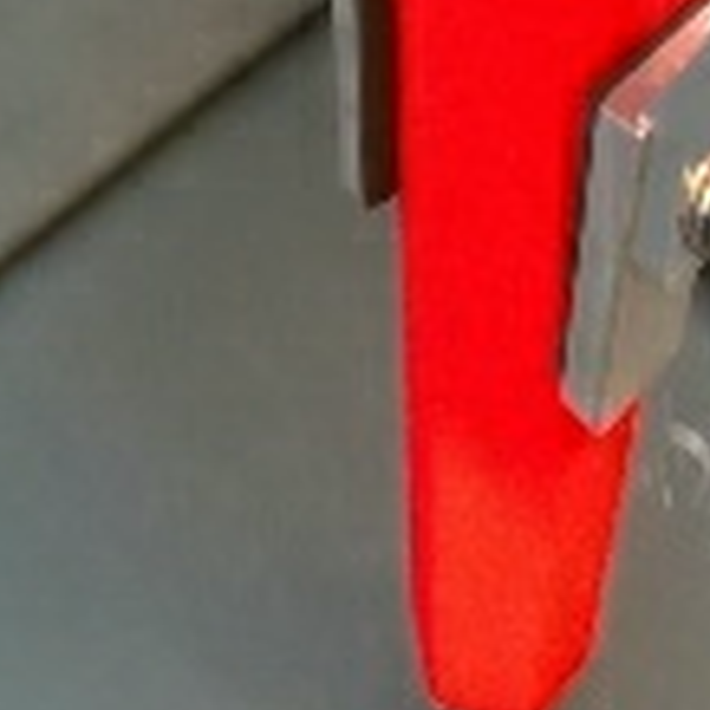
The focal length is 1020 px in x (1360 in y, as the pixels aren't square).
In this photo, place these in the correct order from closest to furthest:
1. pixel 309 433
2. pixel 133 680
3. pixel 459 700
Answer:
pixel 459 700
pixel 133 680
pixel 309 433

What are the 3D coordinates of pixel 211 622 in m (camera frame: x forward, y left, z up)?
(0.248, 0.034, -0.049)

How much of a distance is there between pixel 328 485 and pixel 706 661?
0.328 feet

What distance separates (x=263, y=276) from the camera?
1.001ft

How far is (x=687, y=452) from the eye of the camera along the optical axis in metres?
0.263

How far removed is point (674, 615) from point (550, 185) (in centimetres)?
13.9

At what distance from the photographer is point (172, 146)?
0.338 meters

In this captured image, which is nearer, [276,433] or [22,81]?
[276,433]

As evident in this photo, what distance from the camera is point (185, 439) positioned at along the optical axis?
10.90 inches

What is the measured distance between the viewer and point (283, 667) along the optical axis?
0.240 m

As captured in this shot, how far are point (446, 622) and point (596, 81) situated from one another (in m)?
0.095

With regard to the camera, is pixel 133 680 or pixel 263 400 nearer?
pixel 133 680

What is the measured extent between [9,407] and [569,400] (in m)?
0.190

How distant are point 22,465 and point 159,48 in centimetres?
11.3

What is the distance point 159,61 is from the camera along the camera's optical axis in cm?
33.2

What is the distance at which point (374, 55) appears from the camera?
0.140m

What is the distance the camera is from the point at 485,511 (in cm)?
16.8

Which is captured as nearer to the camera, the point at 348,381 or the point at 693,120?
the point at 693,120

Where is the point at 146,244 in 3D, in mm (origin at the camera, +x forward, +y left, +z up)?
(316, 62, 25)

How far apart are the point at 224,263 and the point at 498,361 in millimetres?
173

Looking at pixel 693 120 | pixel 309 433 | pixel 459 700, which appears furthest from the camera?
pixel 309 433

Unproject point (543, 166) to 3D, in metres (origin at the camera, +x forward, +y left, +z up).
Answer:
(0.126, -0.023, 0.017)

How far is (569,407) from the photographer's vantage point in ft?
0.475
